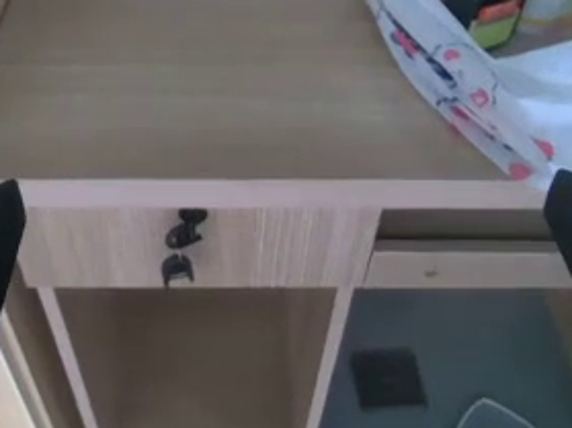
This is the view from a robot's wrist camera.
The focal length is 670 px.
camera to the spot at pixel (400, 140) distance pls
Approx. 472 millimetres.

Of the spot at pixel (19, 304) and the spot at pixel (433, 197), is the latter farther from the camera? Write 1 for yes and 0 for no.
0

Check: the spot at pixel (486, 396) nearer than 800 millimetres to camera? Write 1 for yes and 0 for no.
0

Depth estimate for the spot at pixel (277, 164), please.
Approx. 445 millimetres.

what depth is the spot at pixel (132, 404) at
Approx. 868 millimetres.

